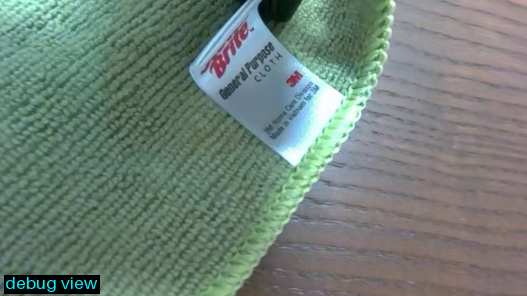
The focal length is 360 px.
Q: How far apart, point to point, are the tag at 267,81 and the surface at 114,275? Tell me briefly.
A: Around 4.9 cm.
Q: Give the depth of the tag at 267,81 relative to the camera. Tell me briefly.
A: The camera is 8.1 cm from the tag at 267,81.
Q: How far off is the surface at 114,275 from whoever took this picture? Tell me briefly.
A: 6.6 cm, roughly.
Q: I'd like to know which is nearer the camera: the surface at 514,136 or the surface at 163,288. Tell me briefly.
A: The surface at 163,288 is closer to the camera.
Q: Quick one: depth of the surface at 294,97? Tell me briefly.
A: Somewhere near 8.2 cm.
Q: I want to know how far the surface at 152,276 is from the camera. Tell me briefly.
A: Close to 6.8 cm.
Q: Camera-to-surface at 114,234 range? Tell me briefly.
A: Somewhere near 6.8 cm.
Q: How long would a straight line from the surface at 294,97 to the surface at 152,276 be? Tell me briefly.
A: Best guess: 4.7 cm.
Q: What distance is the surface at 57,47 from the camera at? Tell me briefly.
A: About 7.4 cm from the camera.
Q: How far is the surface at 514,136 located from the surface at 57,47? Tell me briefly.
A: Approximately 11.8 cm.
